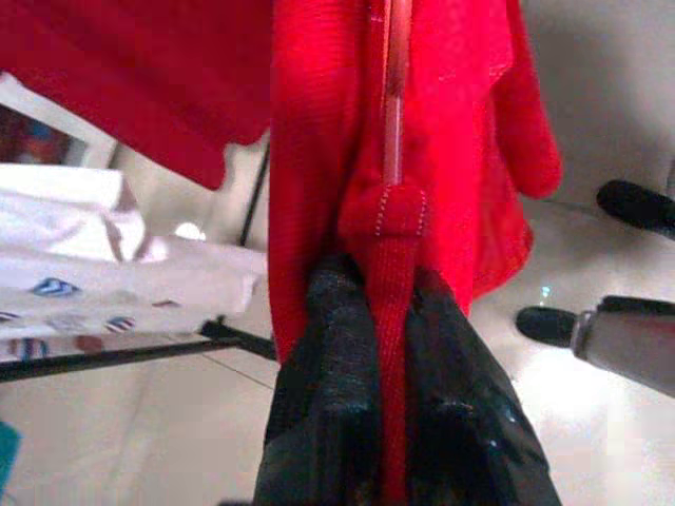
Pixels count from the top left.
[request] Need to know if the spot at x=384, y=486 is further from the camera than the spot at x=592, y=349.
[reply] No
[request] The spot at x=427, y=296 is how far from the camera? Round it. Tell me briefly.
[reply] I'd estimate 7 centimeters.
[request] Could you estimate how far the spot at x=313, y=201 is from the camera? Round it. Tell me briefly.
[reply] About 9 centimeters from the camera.
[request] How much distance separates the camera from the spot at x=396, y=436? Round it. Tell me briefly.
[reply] The depth is 7 centimeters.
